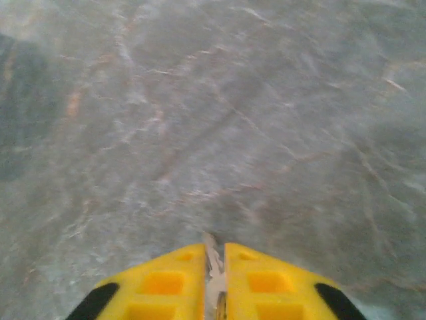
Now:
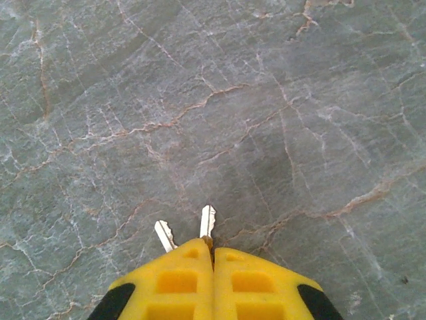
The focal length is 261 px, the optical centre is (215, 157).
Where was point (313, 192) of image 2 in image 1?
[401, 262]
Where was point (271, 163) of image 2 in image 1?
[354, 228]
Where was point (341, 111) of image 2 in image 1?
out of view
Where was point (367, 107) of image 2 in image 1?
out of view
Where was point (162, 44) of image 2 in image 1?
[248, 117]
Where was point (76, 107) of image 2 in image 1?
[186, 169]
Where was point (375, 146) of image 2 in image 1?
out of view
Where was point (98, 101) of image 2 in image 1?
[202, 165]
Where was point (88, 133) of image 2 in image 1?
[196, 190]
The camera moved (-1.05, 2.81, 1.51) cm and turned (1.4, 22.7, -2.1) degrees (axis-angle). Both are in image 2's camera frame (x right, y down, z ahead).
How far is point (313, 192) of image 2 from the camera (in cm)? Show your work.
Same point in image 1: (401, 262)
Lens distortion: small
Corrected for the turn = (401, 262) rotated by (-1.4, -22.7, 2.1) degrees = (272, 256)
Shift in y = 256 - 192 = 64 px
Pixels from centre = 256 - 157 = 99 px
Depth = (focal length × move down - pixels from centre × move ahead) / shift = (261 × 2.81 - 99 × 1.51) / 64 = (733.41 - 149.49) / 64 = 583.92 / 64 = 9.1 cm
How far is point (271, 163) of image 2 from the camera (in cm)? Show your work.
Same point in image 1: (354, 228)
Lens distortion: small
Corrected for the turn = (354, 228) rotated by (-1.4, -22.7, 2.1) degrees = (237, 229)
Shift in y = 229 - 163 = 66 px
Pixels from centre = 229 - 157 = 72 px
Depth = (focal length × move down - pixels from centre × move ahead) / shift = (261 × 2.81 - 72 × 1.51) / 66 = (733.41 - 108.72) / 66 = 624.69 / 66 = 9.5 cm
